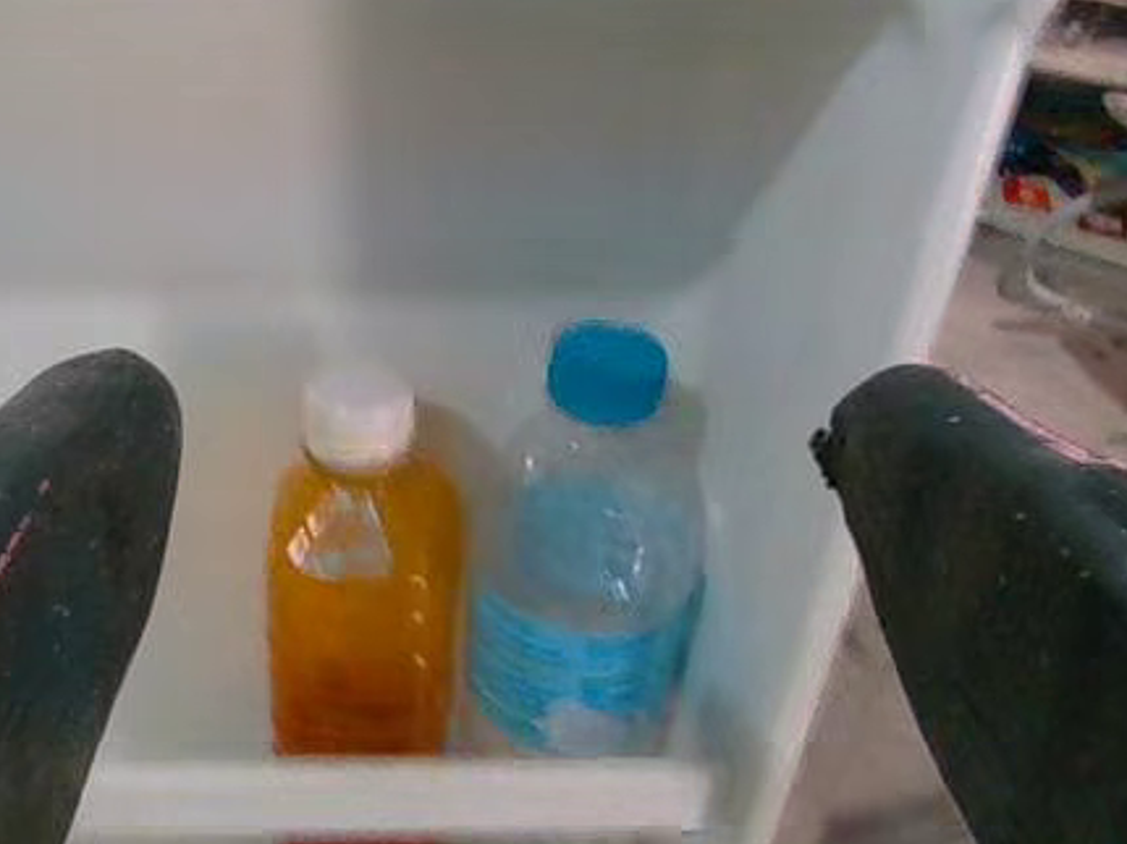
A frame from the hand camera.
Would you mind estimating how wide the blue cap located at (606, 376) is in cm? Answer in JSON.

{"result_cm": 2.9}

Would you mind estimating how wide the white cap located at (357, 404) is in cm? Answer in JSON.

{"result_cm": 3.0}

